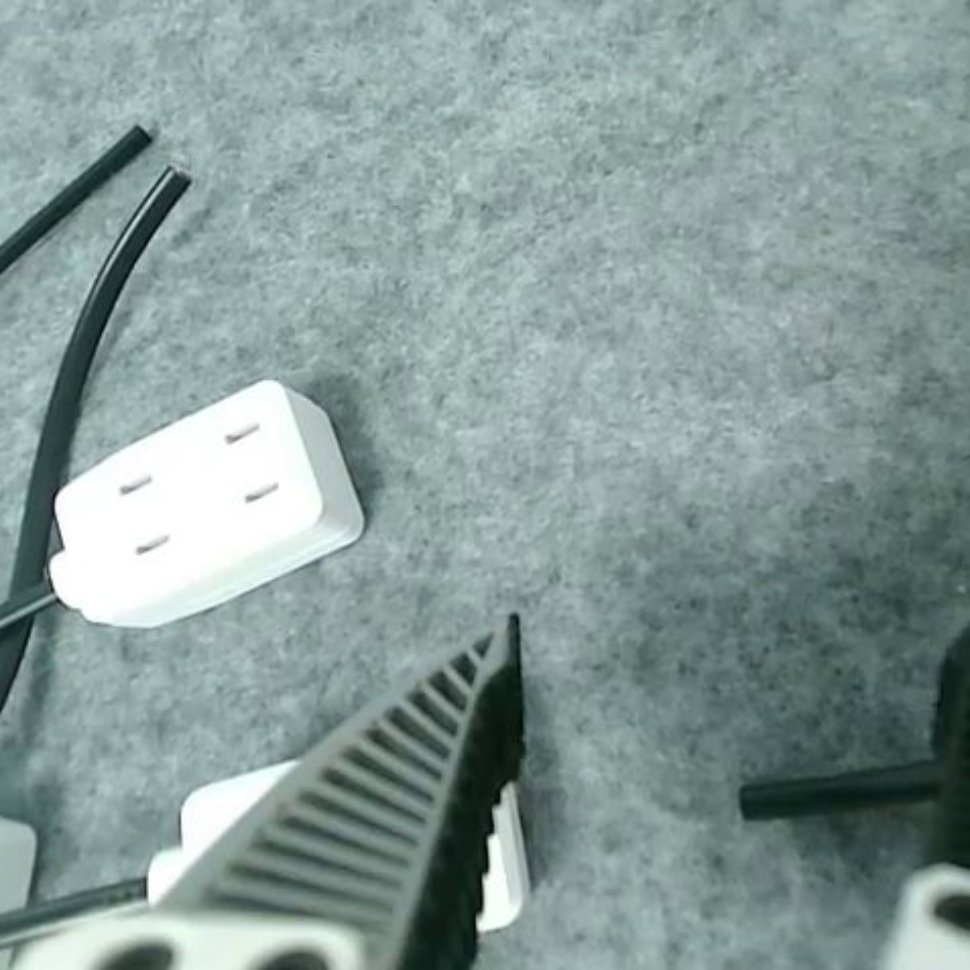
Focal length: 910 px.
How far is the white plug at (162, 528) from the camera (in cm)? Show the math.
True size: about 5.7 cm
Endpoints: (52, 580), (338, 447)
Apparent size = sqrt((338 - 52)^2 + (580 - 447)^2) = 315 px
Distance from the camera = focal length * true size / apparent size = 910 * 5.7 / 315 = 16.5 cm
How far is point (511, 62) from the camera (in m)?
0.194
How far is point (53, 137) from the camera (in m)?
0.218
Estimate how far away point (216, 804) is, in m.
0.139
